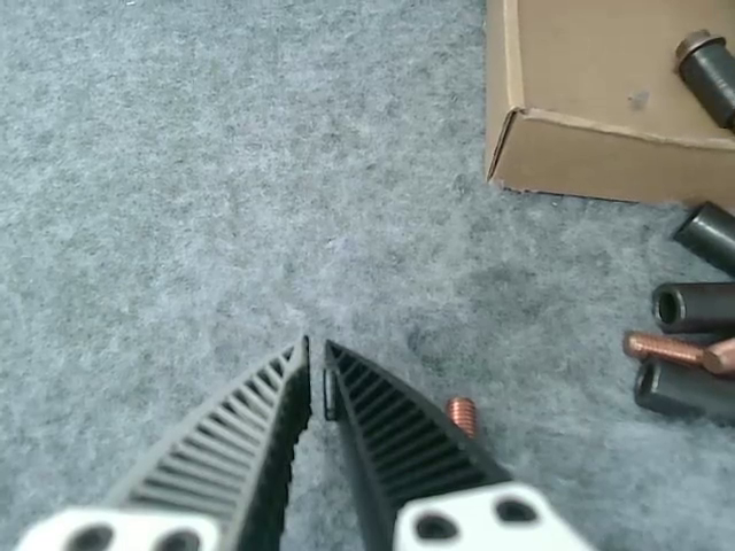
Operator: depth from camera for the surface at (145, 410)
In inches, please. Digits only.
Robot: 6.4
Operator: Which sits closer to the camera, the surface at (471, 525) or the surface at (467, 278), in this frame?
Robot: surface at (471, 525)
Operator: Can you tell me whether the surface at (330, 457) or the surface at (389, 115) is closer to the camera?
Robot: surface at (330, 457)
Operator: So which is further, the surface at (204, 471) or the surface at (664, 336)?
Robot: surface at (664, 336)
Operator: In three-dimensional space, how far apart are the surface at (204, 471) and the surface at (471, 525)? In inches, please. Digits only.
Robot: 1.7
